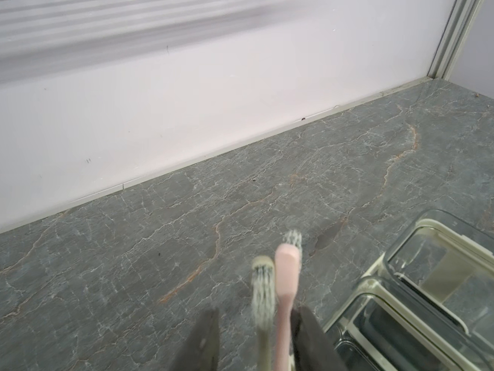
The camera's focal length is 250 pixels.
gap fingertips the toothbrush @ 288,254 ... 2.8 cm
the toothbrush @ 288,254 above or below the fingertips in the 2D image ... above
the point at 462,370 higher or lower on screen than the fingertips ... lower
